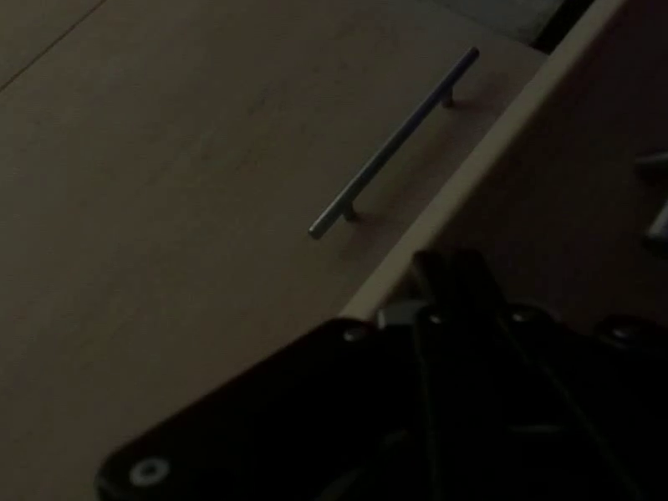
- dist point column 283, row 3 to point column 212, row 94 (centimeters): 12
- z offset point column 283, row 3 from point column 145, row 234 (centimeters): 8
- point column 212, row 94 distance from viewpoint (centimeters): 56
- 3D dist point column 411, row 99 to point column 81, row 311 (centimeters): 32
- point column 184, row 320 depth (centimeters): 47
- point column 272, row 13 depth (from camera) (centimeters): 59
